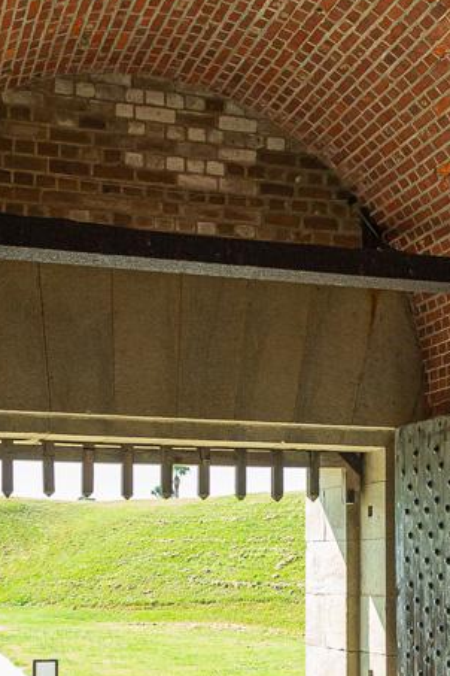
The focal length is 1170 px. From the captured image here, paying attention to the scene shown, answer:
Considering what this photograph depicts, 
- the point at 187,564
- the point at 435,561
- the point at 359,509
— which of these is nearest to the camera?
the point at 435,561

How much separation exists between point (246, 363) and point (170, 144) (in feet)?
4.35

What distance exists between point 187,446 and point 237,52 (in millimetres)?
2235

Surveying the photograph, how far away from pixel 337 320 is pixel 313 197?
785 mm

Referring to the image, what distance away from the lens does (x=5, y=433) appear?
628 cm

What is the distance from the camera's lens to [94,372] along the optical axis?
247 inches

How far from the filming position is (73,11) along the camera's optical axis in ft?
20.1

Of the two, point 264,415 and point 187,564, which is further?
point 187,564

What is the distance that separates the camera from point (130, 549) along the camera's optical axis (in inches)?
1796

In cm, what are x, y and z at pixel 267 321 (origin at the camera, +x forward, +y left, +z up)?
(657, -24, 9)

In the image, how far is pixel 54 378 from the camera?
6207mm

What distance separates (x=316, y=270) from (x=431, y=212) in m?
2.50

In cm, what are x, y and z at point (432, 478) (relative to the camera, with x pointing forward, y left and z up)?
(628, -112, -75)

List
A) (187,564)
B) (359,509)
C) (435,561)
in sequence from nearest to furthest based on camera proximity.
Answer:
(435,561) → (359,509) → (187,564)

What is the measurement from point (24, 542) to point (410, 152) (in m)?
49.2

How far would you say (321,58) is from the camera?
6.42 metres

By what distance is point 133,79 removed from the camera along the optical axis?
269 inches

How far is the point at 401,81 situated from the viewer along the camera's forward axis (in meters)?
6.12

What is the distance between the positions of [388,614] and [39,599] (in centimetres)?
4022

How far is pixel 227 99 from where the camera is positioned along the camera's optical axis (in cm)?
702

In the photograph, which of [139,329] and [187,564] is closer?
[139,329]

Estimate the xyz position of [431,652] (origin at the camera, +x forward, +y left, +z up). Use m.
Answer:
(6.19, -1.12, -1.70)
